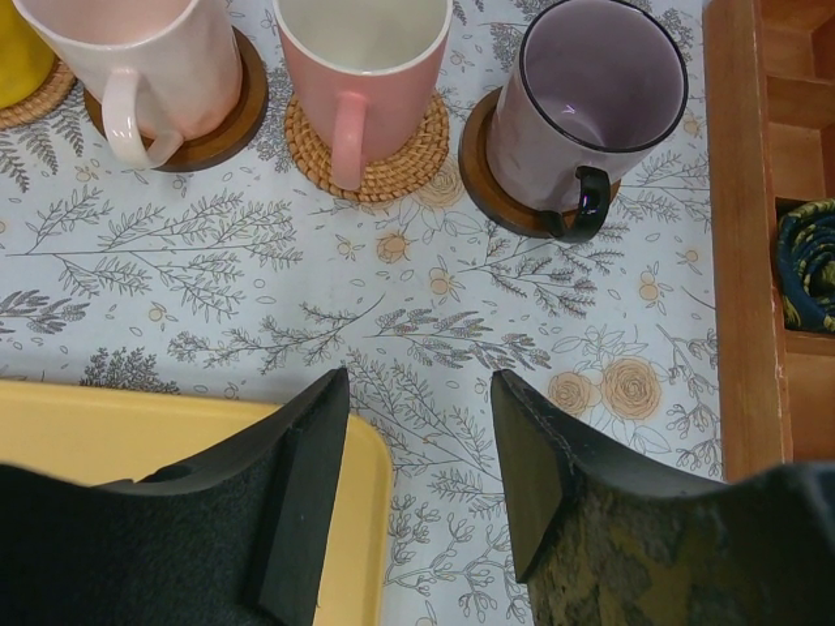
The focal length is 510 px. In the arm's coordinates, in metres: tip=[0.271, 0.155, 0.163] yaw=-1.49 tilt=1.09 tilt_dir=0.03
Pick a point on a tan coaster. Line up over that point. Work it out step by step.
Tan coaster: pixel (393, 176)
Spot straight below the gripper: (398, 408)
Error right in the picture ≈ -0.005 m
Error up in the picture ≈ 0.144 m
Picture right, in the arm's axes = (cos(yaw), sin(yaw)) = (cos(-1.49), sin(-1.49)) = (0.081, -0.997)
Picture up, in the arm's axes = (-sin(yaw), cos(yaw)) = (0.997, 0.081)
Move = error right · picture right + error up · picture up = -0.005 · (0.081, -0.997) + 0.144 · (0.997, 0.081) = (0.143, 0.017) m
Goal = tip + move = (0.271, 0.155) + (0.143, 0.017) = (0.414, 0.172) m
Length of the move = √(0.143² + 0.017²) = 0.144 m
Already lined up (within 0.02 m)? 0.144 ≥ 0.02, so no
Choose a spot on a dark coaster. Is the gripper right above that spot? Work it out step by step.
Dark coaster: pixel (206, 150)
Spot straight below the gripper: (398, 408)
Error right in the picture ≈ -0.119 m
Error up in the picture ≈ 0.153 m
Picture right, in the arm's axes = (cos(yaw), sin(yaw)) = (cos(-1.49), sin(-1.49)) = (0.081, -0.997)
Picture up, in the arm's axes = (-sin(yaw), cos(yaw)) = (0.997, 0.081)
Move = error right · picture right + error up · picture up = -0.119 · (0.081, -0.997) + 0.153 · (0.997, 0.081) = (0.143, 0.131) m
Goal = tip + move = (0.271, 0.155) + (0.143, 0.131) = (0.414, 0.286) m
Length of the move = √(0.143² + 0.131²) = 0.194 m
Lined up (within 0.02 m)? 0.194 ≥ 0.02, so no
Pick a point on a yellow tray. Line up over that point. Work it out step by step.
Yellow tray: pixel (85, 436)
Spot straight below the gripper: (398, 408)
Error right in the picture ≈ -0.173 m
Error up in the picture ≈ -0.016 m
Picture right, in the arm's axes = (cos(yaw), sin(yaw)) = (cos(-1.49), sin(-1.49)) = (0.081, -0.997)
Picture up, in the arm's axes = (-sin(yaw), cos(yaw)) = (0.997, 0.081)
Move = error right · picture right + error up · picture up = -0.173 · (0.081, -0.997) + (-0.016) · (0.997, 0.081) = (-0.030, 0.171) m
Goal = tip + move = (0.271, 0.155) + (-0.030, 0.171) = (0.241, 0.326) m
Length of the move = √((-0.030)² + 0.171²) = 0.174 m
Already lined up (within 0.02 m)? 0.174 ≥ 0.02, so no
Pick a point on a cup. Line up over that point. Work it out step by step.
Cup: pixel (592, 97)
Spot straight below the gripper: (398, 408)
Error right in the picture ≈ 0.115 m
Error up in the picture ≈ 0.185 m
Picture right, in the arm's axes = (cos(yaw), sin(yaw)) = (cos(-1.49), sin(-1.49)) = (0.081, -0.997)
Picture up, in the arm's axes = (-sin(yaw), cos(yaw)) = (0.997, 0.081)
Move = error right · picture right + error up · picture up = 0.115 · (0.081, -0.997) + 0.185 · (0.997, 0.081) = (0.194, -0.100) m
Goal = tip + move = (0.271, 0.155) + (0.194, -0.100) = (0.465, 0.055) m
Length of the move = √(0.194² + (-0.100)²) = 0.218 m
Already lined up (within 0.02 m)? 0.218 ≥ 0.02, so no
